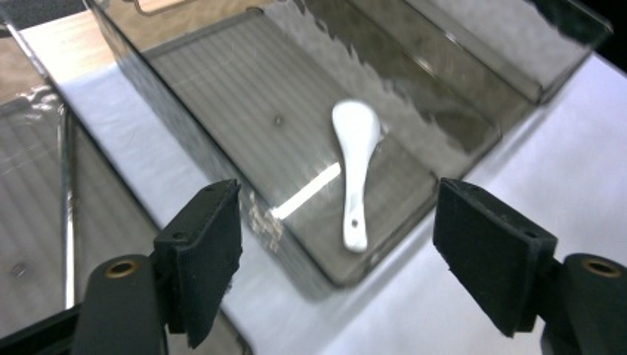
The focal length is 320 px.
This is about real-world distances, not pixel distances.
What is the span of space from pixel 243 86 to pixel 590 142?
1.152 feet

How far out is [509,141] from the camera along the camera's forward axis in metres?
0.307

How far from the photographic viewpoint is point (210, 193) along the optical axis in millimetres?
91

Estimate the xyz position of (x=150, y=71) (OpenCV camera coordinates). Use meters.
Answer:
(-0.094, -0.061, 0.184)

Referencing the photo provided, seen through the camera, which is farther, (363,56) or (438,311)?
(363,56)

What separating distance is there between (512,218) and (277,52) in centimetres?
27.7

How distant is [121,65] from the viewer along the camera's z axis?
0.254 m

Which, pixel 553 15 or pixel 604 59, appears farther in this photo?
pixel 604 59

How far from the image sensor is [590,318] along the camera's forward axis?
5.0 centimetres

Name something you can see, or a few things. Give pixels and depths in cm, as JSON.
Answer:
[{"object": "spoon", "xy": [355, 157], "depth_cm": 25.4}]

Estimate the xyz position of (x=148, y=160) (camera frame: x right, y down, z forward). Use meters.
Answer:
(-0.123, -0.013, 0.238)

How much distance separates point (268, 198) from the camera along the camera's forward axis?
23.9cm

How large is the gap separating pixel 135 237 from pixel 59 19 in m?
0.226

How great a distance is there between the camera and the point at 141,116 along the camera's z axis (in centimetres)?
25.4

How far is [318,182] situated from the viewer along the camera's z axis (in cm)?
25.2

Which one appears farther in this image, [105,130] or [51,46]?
[51,46]

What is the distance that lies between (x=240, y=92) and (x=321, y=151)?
8.8 centimetres

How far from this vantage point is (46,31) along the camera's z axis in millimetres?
278
